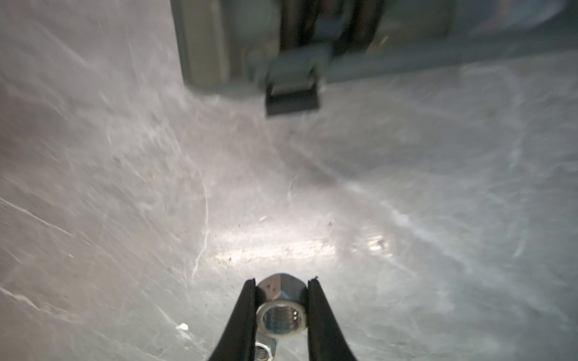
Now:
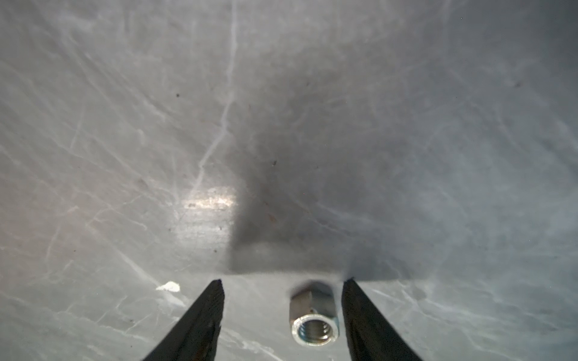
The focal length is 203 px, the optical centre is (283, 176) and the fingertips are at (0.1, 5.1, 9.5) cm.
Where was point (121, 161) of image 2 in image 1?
[160, 260]
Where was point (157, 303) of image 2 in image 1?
[176, 337]
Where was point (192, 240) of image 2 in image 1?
[194, 299]
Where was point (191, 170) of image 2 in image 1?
[192, 263]
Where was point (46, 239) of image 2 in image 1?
[122, 299]
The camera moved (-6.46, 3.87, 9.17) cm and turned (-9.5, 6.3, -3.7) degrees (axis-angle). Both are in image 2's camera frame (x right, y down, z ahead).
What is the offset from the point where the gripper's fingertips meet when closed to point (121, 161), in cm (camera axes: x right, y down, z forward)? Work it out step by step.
Same point in image 1: (160, 260)
Lens distortion: small, but non-square pixels can throw off triangulation
Depth by eye ≈ 8.8 cm
Right of the camera = (x - centre x) · depth / focal length = (121 - 283) · 8.8 / 203 = -7.0 cm
Down from the camera = (y - centre y) · depth / focal length = (161 - 176) · 8.8 / 203 = -0.7 cm
From the fingertips = (right, down, depth) - fingertips = (-7.0, -0.7, 8.8) - (0.1, 5.1, 9.5) = (-7.1, -5.8, -0.7) cm
Between the fingers? no
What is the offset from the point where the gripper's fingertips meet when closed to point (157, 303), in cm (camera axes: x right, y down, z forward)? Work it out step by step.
Same point in image 1: (176, 337)
Lens distortion: small, but non-square pixels can throw off triangulation
Depth by eye ≈ 11.5 cm
Right of the camera ≈ -7.2 cm
Down from the camera ≈ 6.7 cm
From the fingertips = (right, down, depth) - fingertips = (-7.2, 6.7, 11.5) - (0.1, 5.1, 9.5) = (-7.3, 1.6, 2.0) cm
Between the fingers? no
